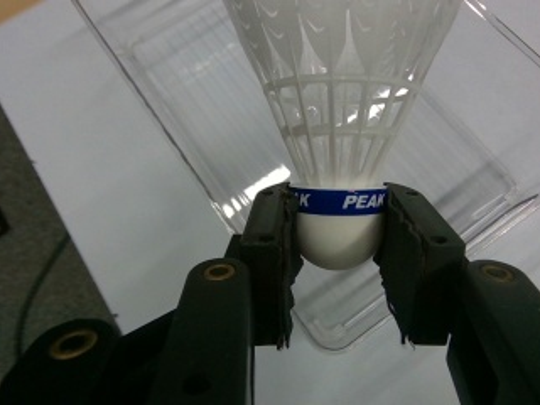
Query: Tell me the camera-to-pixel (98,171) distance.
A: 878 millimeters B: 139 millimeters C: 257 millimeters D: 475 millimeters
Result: C: 257 millimeters
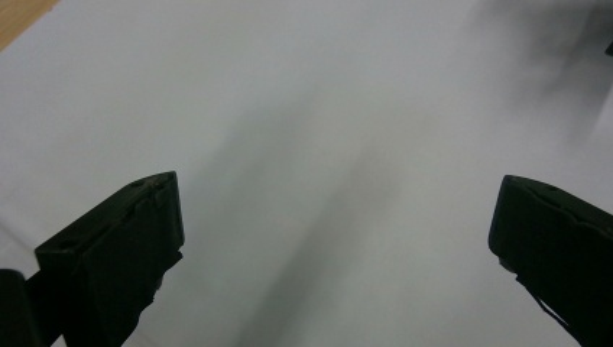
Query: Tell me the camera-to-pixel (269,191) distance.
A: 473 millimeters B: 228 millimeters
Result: B: 228 millimeters
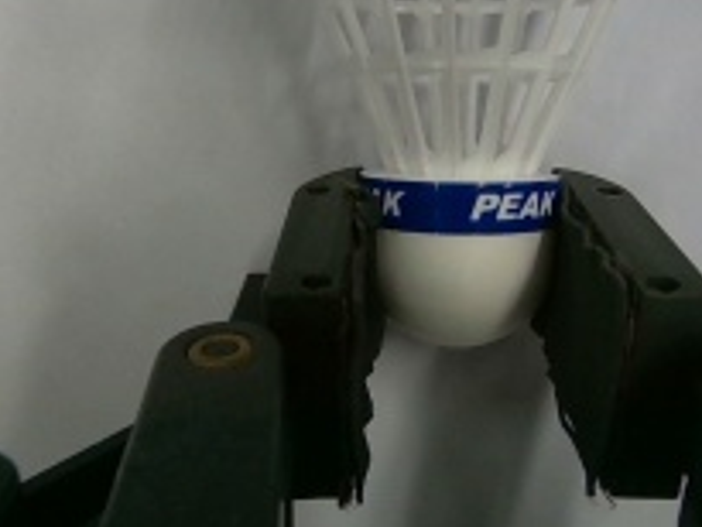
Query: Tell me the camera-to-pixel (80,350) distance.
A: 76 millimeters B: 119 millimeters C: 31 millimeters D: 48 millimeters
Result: B: 119 millimeters
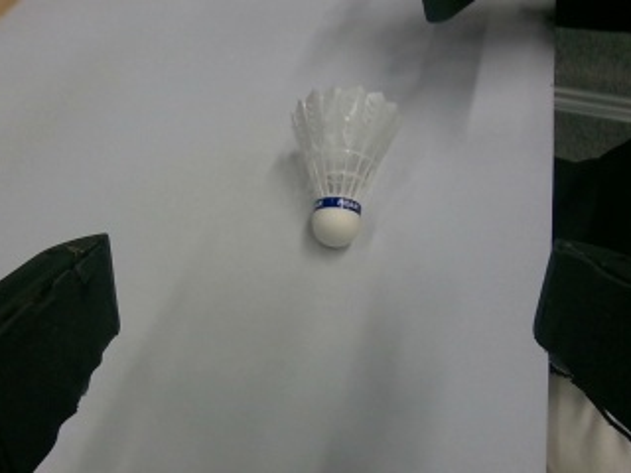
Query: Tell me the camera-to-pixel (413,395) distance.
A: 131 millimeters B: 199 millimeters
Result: B: 199 millimeters
